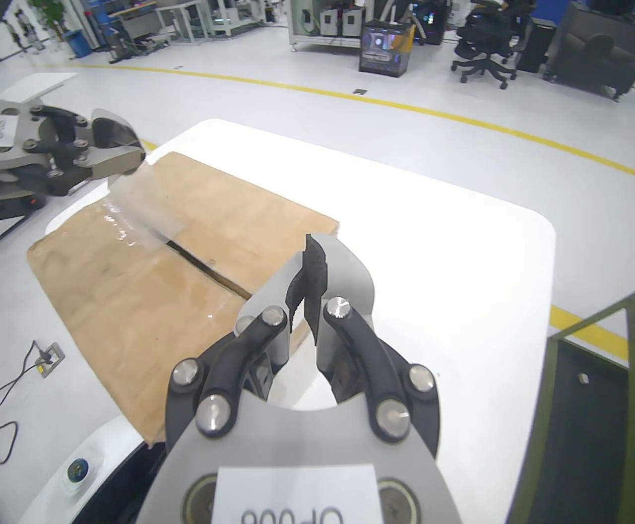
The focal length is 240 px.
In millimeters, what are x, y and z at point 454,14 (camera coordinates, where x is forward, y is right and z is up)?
(2961, 2080, 3350)

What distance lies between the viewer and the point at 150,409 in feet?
0.537

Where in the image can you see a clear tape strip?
(143, 213)

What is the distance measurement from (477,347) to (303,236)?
28.9cm

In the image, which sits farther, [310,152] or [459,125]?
[459,125]

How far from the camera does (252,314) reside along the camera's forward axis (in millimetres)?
90

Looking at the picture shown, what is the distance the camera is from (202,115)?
2.183 meters

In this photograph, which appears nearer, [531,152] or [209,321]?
[209,321]

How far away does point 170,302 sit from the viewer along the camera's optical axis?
0.702 ft

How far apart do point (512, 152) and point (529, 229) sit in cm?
161.3

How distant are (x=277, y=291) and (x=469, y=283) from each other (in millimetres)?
383

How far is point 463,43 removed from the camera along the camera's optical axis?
7.023 ft

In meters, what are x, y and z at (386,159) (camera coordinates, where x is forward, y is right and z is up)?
(1.568, 0.534, 0.635)

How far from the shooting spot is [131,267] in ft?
0.793

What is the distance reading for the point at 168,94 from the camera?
258.7 cm

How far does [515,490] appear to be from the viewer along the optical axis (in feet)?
0.722

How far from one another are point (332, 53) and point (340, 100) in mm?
1385

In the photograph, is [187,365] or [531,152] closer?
[187,365]
